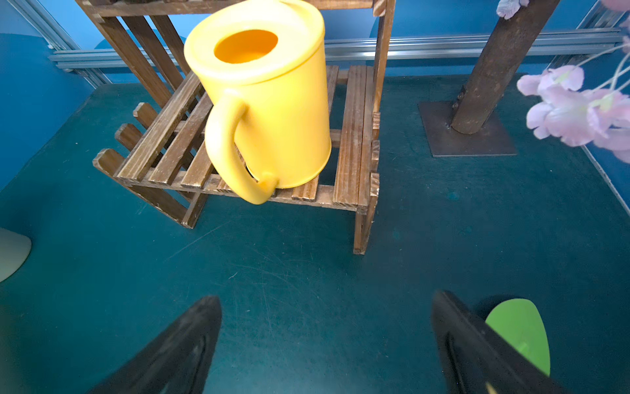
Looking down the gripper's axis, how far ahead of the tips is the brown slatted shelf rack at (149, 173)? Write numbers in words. eighteen centimetres
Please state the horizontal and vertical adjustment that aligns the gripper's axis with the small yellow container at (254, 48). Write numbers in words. five centimetres to the left and ten centimetres up
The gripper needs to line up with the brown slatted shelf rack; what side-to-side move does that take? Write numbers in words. twenty centimetres to the left
